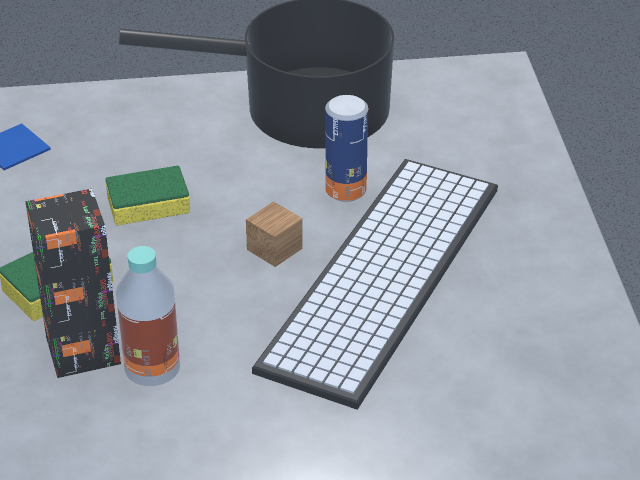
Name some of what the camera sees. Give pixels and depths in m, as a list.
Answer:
- tile [19,146]: 2.085 m
- cube [274,234]: 1.871 m

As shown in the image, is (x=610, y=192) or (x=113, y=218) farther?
(x=610, y=192)

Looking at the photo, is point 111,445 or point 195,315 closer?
point 111,445

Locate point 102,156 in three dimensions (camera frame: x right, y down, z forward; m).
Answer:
(-0.289, -0.111, 2.074)

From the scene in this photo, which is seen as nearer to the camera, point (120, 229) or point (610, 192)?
point (120, 229)

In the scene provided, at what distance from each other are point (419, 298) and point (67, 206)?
0.434 m

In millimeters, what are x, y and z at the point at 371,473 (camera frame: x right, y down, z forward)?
(54, 245, 1642)

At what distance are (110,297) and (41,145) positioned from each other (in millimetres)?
452

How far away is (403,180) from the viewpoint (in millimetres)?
2005

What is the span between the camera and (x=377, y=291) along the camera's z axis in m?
1.839

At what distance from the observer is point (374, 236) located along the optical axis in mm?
1918

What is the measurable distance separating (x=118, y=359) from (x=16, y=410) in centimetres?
12.8

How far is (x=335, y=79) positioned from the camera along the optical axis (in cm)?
201.7

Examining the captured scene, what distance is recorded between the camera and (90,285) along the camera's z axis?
5.522 feet

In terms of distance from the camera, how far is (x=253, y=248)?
75.28 inches

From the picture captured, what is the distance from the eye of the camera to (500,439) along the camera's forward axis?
1.679m

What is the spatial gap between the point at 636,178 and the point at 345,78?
1433 mm

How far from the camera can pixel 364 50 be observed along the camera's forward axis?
2.187 m
